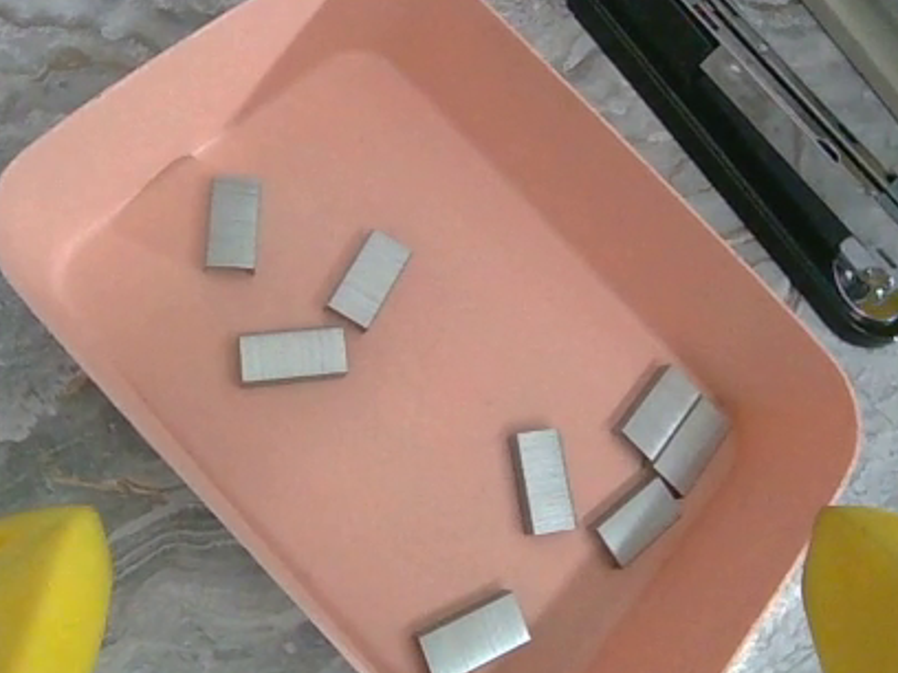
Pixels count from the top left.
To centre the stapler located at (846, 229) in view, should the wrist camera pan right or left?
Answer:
right
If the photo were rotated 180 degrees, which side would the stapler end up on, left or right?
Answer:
left
